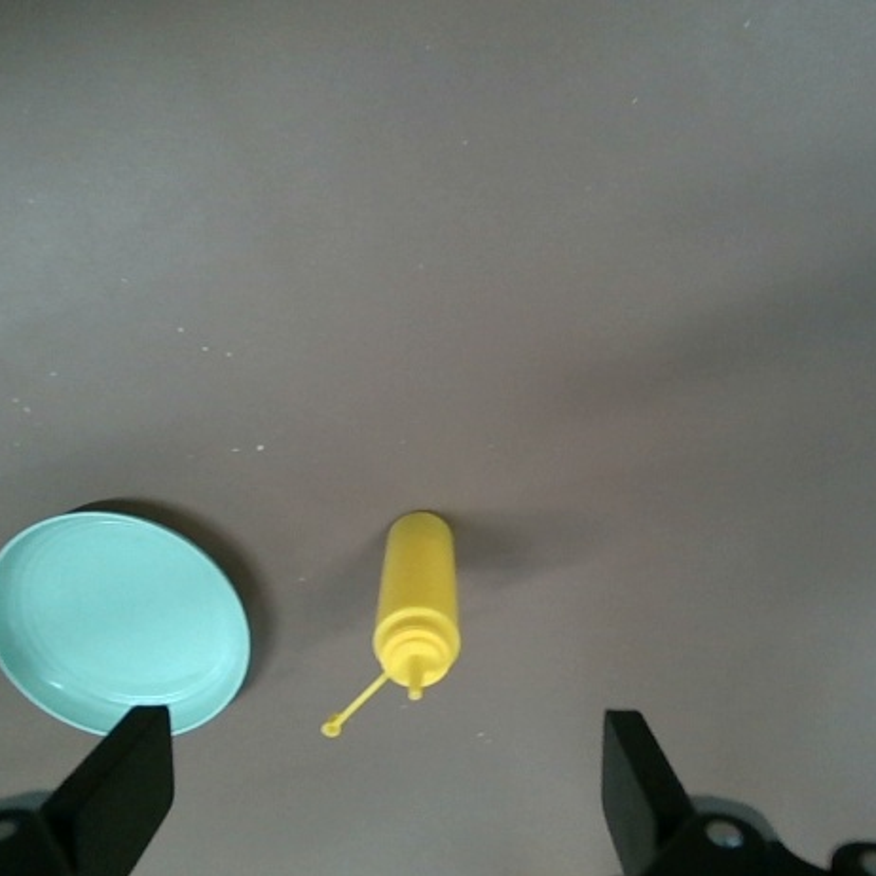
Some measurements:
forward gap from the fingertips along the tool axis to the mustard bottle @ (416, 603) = 24.5 cm
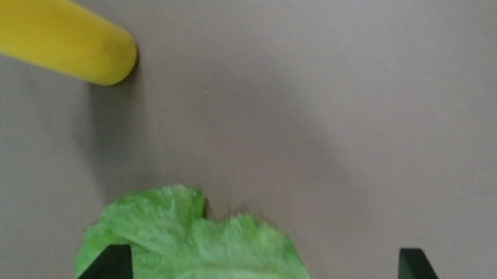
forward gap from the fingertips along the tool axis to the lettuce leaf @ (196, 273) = 12.0 cm
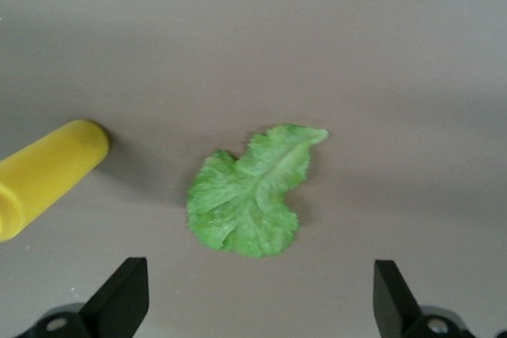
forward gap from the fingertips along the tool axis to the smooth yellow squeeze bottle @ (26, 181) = 11.7 cm
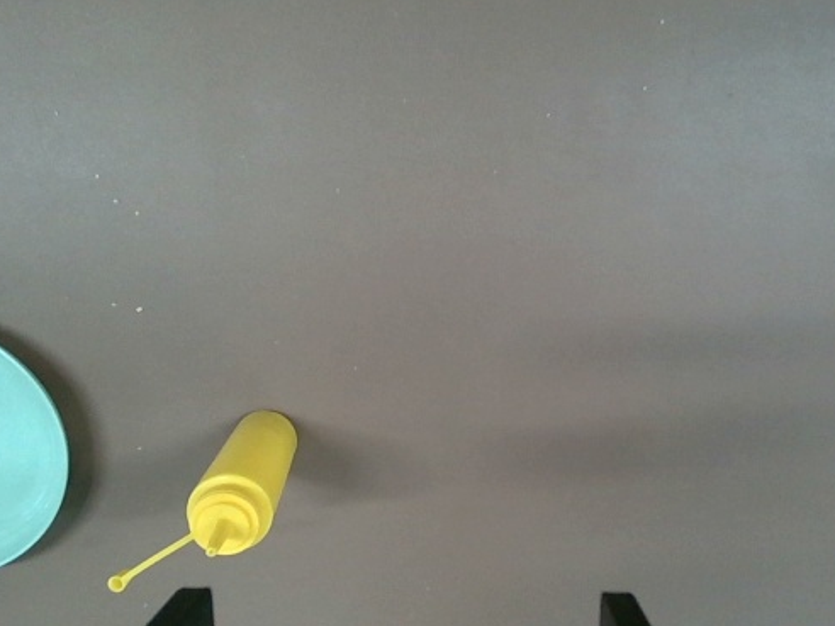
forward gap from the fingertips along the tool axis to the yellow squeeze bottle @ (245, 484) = 21.0 cm
